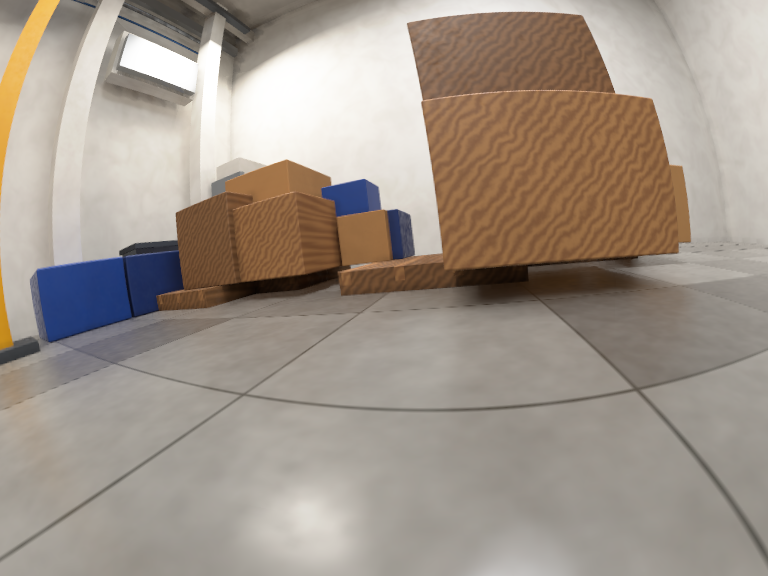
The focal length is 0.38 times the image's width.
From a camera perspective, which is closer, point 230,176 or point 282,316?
point 282,316

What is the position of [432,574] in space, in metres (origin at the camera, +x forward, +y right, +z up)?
(0.128, 0.032, -0.191)

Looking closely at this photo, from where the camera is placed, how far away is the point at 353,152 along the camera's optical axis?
3423 millimetres

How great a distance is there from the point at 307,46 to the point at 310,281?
384.2 cm

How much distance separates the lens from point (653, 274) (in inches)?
36.75

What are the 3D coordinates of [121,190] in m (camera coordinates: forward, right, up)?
(2.185, -2.862, 1.063)

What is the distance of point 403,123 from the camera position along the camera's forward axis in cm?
320.0

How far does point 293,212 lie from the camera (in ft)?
5.152

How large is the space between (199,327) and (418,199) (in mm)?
2819

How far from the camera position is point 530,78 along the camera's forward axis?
0.761m

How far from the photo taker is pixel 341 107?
11.017 feet

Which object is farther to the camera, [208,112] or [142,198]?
[208,112]

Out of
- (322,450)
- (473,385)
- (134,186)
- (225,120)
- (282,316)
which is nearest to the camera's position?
(322,450)

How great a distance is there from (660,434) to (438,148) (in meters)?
0.855

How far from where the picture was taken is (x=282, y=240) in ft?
5.304

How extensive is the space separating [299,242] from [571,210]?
4.392 ft

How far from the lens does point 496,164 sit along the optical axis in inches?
30.31

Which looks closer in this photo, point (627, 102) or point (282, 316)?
point (627, 102)

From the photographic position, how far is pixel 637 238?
67.5 centimetres

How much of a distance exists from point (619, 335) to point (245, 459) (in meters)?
0.658

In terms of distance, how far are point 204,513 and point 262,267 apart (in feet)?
5.394

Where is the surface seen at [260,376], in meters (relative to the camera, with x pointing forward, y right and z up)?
(0.518, -0.238, -0.171)

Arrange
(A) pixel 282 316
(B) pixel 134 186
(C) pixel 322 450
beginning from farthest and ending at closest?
(B) pixel 134 186
(A) pixel 282 316
(C) pixel 322 450
